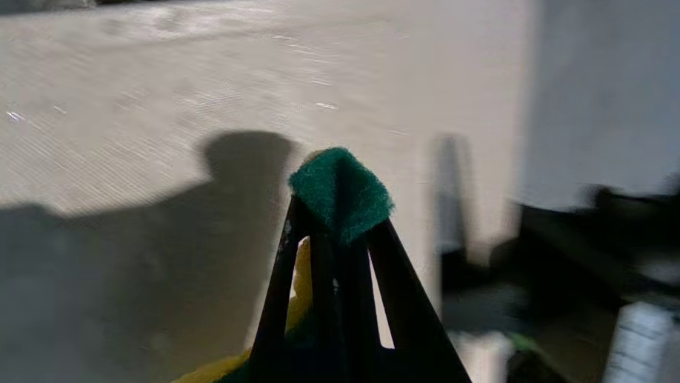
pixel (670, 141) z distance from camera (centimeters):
47
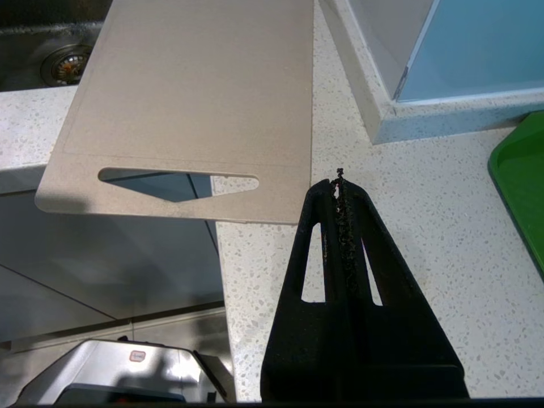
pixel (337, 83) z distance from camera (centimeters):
44
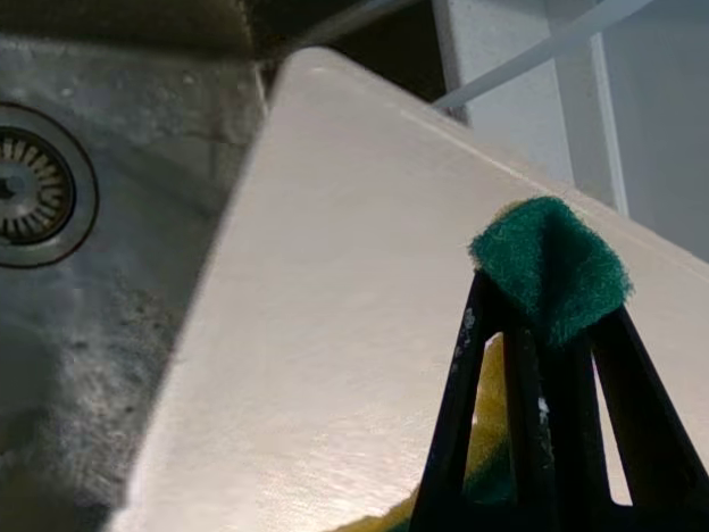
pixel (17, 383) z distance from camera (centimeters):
55
